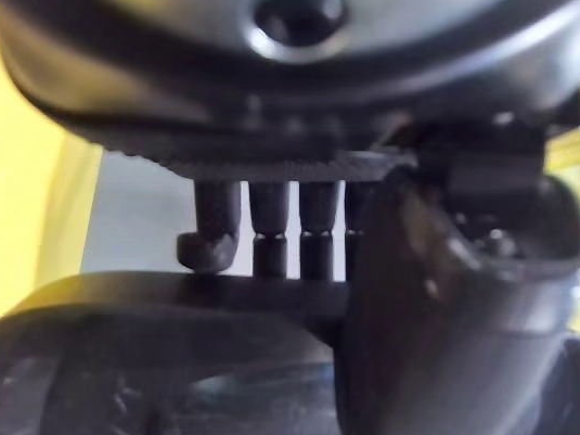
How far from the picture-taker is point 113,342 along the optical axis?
0.235 feet

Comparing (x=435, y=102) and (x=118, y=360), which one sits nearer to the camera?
(x=435, y=102)

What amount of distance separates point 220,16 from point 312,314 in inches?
2.47

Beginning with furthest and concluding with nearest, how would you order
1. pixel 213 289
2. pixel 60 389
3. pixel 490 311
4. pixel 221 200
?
pixel 221 200 > pixel 213 289 > pixel 60 389 > pixel 490 311

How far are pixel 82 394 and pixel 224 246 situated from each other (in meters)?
0.06

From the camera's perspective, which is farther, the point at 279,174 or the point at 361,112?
the point at 279,174

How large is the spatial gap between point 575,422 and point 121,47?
0.538ft

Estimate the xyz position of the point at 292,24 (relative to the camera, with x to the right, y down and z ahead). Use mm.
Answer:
(0, -26, 46)

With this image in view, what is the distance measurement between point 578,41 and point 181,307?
0.09 m

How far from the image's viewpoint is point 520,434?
9.9 cm

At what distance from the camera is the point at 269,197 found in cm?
11.8

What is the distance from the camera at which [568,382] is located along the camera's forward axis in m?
0.10

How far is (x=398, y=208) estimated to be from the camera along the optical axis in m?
0.05

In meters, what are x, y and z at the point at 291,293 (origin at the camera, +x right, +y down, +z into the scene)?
(0.000, 0.021, 0.090)

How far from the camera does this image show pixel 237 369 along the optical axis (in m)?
0.07

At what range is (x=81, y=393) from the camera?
0.07 meters

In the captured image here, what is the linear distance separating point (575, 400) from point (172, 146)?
0.15m

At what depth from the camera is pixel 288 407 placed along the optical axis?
7.5 centimetres

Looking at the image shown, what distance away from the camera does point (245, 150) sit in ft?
0.21

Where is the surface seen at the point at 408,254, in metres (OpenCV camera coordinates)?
(0.018, 0.006, 0.049)

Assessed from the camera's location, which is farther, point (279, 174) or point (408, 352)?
point (279, 174)

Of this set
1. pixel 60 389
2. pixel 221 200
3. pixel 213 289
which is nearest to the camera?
pixel 60 389

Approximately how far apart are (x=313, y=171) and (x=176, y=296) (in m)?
0.05
